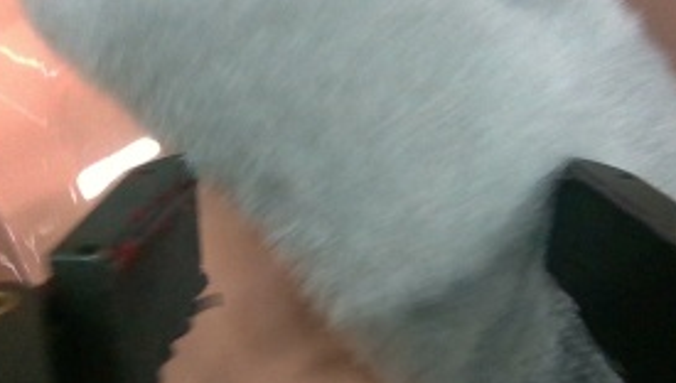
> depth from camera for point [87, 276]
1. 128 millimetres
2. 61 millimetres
2
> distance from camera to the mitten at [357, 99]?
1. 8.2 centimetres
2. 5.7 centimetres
1
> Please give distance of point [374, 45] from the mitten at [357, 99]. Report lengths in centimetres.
1.0 centimetres.
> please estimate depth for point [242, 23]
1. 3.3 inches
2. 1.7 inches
1
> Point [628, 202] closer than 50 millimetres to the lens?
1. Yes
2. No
2
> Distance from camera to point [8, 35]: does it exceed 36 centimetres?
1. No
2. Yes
1
